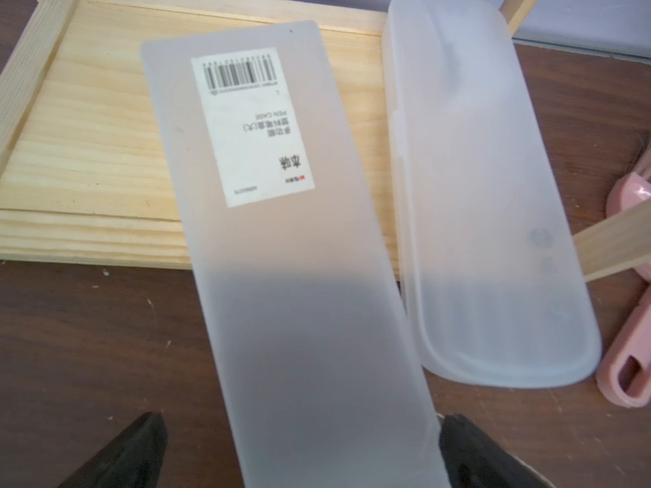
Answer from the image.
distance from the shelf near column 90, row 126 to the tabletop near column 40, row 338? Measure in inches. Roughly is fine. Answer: about 4 inches
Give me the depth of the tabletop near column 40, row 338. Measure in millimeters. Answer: about 113 millimeters
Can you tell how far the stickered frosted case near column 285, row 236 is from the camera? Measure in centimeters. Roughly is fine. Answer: about 10 centimeters
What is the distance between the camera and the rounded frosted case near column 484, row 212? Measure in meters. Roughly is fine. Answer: about 0.13 meters
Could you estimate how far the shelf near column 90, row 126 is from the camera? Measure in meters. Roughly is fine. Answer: about 0.14 meters
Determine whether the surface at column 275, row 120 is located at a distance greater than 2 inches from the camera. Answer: yes
